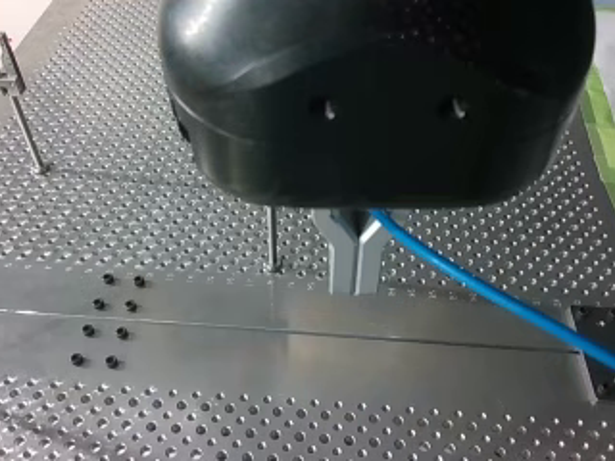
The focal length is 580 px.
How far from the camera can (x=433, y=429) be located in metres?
0.476

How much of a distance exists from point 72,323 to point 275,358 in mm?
191

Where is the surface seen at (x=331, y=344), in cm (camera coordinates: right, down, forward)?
(2.2, 10.4, 52.9)

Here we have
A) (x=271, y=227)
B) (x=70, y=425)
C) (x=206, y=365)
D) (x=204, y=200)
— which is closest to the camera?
(x=70, y=425)

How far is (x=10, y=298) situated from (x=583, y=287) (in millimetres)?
557

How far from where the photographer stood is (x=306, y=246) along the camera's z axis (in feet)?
2.004

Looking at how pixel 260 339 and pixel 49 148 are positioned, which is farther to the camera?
pixel 49 148

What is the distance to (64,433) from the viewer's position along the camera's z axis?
466 mm

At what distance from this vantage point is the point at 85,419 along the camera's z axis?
474 millimetres

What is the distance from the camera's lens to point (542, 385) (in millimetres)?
507

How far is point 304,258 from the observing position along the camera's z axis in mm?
600

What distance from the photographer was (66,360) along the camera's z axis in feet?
1.677

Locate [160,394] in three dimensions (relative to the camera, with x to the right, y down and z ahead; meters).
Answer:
(-0.124, 0.138, 0.490)

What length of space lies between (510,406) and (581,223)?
10.02 inches

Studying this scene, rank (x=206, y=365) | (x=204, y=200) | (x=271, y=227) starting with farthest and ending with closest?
(x=204, y=200) → (x=271, y=227) → (x=206, y=365)

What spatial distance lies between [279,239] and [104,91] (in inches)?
14.13

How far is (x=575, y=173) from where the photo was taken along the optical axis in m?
0.704

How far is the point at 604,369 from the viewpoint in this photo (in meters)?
0.515

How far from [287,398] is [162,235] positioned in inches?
9.06

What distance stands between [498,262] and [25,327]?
0.463m

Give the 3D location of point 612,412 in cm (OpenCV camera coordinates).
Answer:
(25.7, 15.3, 49.1)

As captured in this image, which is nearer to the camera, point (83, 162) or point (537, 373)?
point (537, 373)

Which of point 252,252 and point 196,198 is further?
point 196,198
